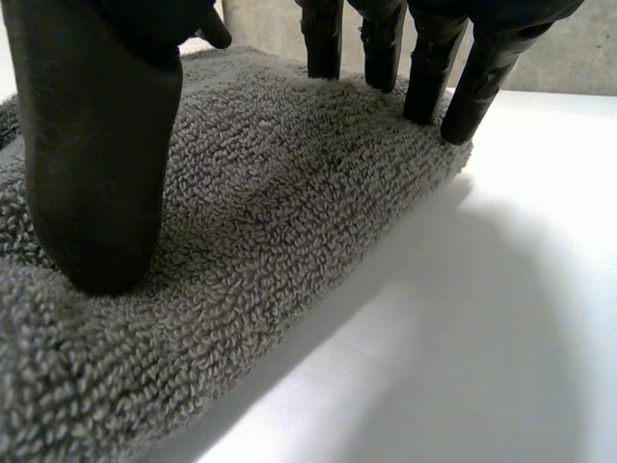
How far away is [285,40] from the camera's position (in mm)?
750

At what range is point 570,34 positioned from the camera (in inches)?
18.42

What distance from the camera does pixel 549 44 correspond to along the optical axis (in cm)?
48.4

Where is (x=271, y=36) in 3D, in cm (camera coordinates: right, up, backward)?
(-6.9, 39.1, -76.9)

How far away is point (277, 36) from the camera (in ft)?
2.49

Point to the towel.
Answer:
(289, 223)

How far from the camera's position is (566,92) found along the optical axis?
49.2 centimetres

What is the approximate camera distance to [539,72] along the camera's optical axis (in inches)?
19.82

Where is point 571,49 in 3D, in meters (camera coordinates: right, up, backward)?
(0.335, 0.225, -0.473)

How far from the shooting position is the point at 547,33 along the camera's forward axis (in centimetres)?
48.2

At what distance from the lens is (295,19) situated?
2.351ft
